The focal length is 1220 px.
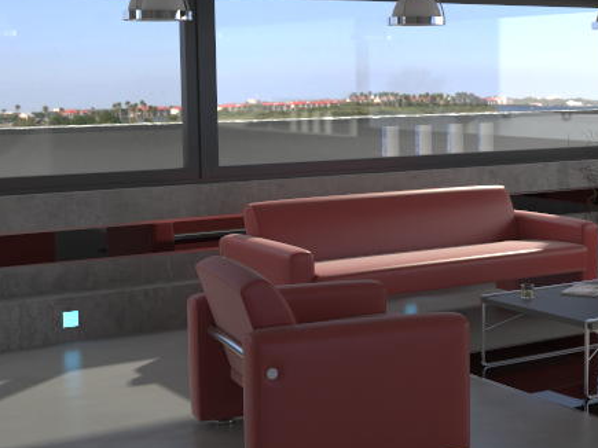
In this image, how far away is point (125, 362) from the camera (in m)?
7.70

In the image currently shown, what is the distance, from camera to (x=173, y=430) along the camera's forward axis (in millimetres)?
6189

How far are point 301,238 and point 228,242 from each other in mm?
513

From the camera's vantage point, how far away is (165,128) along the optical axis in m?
9.02

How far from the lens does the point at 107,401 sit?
6.78 m

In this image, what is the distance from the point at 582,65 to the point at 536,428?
5635 mm

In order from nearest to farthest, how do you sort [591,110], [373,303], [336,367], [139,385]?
[336,367], [373,303], [139,385], [591,110]

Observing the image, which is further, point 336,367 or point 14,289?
point 14,289

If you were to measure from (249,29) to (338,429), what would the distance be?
4610 millimetres

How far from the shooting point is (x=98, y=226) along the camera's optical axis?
8694mm

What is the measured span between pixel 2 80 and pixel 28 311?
5.15 ft

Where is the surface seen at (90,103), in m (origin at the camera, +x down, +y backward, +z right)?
(-0.85, -8.73, -1.46)

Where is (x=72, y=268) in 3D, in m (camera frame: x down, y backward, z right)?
(0.31, -8.63, -1.56)

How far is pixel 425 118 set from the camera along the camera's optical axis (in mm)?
10110

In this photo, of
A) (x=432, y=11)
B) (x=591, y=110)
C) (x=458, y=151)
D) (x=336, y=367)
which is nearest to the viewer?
(x=336, y=367)

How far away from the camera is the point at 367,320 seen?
213 inches

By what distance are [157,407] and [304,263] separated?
1474mm

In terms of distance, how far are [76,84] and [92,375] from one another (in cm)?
230

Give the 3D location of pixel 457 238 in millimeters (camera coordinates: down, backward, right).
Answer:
(108, -9094, 1188)

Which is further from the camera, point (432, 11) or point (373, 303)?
point (432, 11)

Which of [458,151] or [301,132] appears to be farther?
[458,151]

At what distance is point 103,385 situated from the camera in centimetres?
714

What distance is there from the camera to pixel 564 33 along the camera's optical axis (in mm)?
10750
